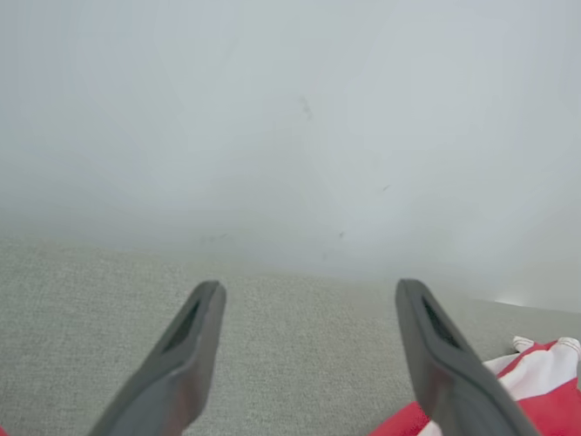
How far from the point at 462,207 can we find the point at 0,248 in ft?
2.043

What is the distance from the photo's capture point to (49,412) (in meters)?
0.204

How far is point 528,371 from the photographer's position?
31.5cm

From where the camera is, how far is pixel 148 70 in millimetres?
486

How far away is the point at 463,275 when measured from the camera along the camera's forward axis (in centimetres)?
79.0

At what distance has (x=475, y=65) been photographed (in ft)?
1.844

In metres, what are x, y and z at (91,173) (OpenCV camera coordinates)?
(-0.244, -0.053, 0.536)

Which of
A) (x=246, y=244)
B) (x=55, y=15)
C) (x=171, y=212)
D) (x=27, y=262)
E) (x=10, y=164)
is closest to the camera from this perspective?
(x=27, y=262)

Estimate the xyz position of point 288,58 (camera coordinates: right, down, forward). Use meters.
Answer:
(-0.001, -0.182, 0.510)

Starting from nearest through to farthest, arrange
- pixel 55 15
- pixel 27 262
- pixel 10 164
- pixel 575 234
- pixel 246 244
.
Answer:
1. pixel 27 262
2. pixel 55 15
3. pixel 10 164
4. pixel 246 244
5. pixel 575 234

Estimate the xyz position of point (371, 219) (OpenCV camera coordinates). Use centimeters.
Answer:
(12.7, 0.3, 66.8)

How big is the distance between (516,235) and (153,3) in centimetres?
66.5

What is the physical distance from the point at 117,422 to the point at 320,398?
224 mm

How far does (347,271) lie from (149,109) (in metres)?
0.396

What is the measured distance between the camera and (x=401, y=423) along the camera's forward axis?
239 millimetres

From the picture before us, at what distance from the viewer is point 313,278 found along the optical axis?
1.337ft

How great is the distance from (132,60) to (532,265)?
0.766 metres

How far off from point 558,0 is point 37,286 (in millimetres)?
641

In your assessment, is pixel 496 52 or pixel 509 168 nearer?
pixel 496 52

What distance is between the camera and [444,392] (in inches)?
2.92

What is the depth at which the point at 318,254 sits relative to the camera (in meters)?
0.687

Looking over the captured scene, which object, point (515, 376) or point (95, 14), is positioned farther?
point (95, 14)

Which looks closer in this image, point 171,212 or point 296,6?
point 296,6
